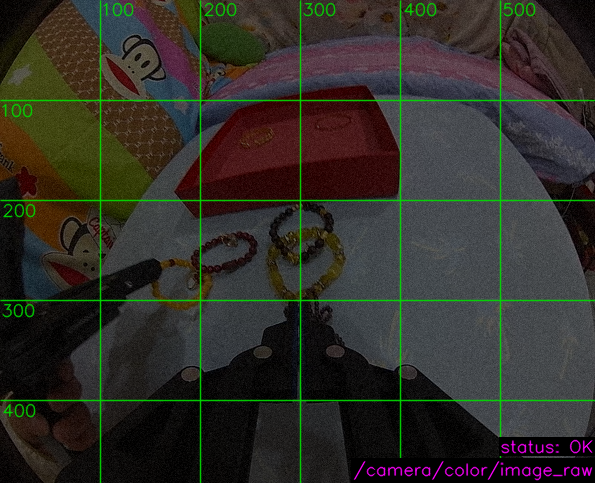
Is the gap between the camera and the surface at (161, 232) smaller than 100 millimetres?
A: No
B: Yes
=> A
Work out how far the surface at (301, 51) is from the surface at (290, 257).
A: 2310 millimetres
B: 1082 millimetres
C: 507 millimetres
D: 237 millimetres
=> B
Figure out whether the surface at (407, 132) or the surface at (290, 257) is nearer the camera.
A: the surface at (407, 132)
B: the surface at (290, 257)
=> B
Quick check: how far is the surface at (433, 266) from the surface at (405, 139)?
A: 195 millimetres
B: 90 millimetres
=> A
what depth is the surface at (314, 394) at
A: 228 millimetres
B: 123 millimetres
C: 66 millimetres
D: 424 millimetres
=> C
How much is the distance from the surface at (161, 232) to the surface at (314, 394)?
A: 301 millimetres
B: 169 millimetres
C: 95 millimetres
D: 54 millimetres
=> A
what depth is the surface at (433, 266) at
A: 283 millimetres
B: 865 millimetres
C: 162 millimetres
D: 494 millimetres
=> C
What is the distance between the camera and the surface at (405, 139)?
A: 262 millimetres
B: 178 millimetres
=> A
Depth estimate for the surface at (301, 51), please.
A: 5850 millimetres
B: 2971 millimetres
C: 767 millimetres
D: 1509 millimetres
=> C
